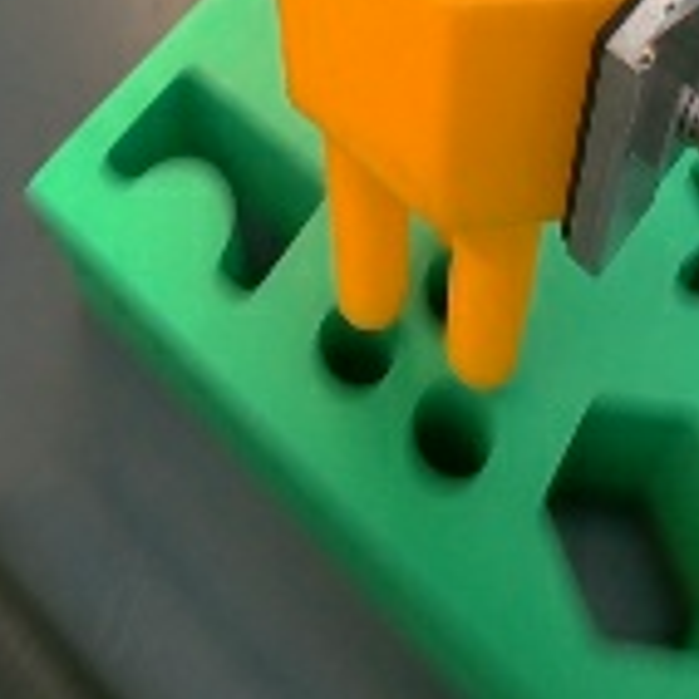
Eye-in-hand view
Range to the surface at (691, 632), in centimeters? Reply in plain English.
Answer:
21.9 cm, roughly.
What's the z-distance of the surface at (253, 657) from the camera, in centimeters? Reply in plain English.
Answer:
It's 23.5 cm away.
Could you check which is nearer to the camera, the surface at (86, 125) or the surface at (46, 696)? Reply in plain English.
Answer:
The surface at (46, 696) is closer to the camera.
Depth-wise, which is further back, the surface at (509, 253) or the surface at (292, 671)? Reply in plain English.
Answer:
I'd go with the surface at (292, 671).
